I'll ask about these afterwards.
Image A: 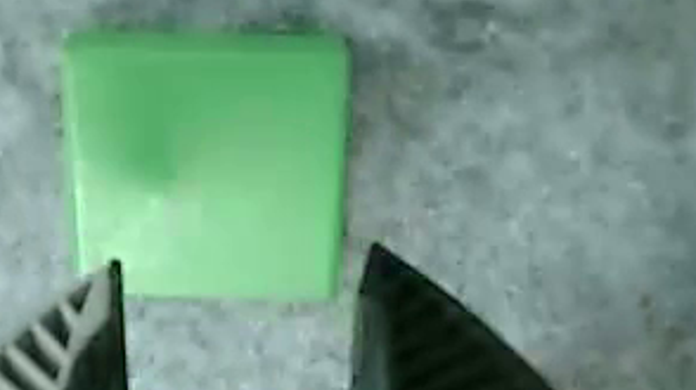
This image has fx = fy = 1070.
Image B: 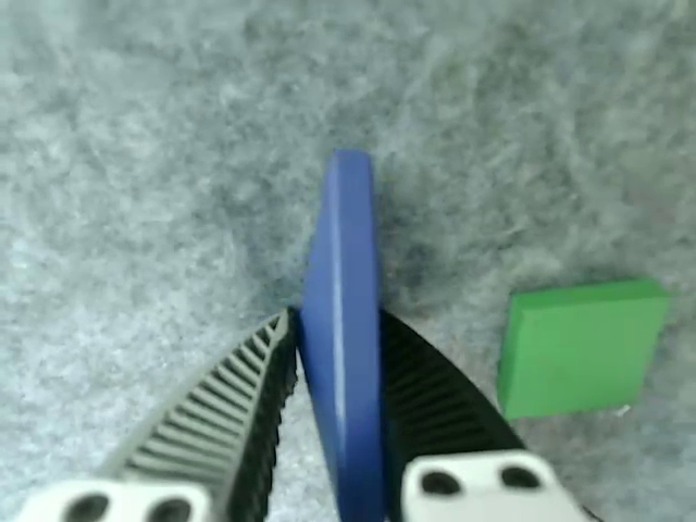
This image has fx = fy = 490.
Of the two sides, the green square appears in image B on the right.
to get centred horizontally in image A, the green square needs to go right.
